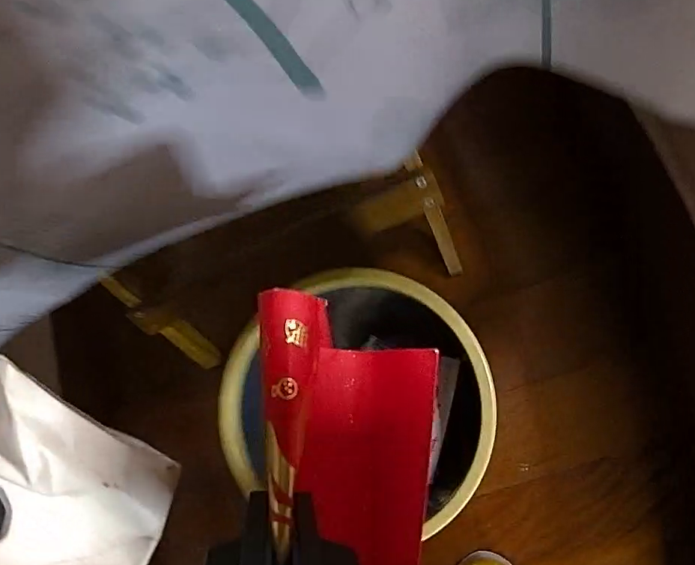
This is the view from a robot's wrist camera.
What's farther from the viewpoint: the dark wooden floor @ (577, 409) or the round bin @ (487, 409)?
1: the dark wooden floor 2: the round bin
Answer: 1
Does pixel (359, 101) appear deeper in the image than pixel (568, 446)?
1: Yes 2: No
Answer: 2
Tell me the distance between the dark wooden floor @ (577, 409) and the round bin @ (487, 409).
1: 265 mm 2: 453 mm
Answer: 1
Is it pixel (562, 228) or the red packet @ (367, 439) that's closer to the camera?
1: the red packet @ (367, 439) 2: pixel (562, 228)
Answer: 1
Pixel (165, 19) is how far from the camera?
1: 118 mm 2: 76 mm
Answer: 2
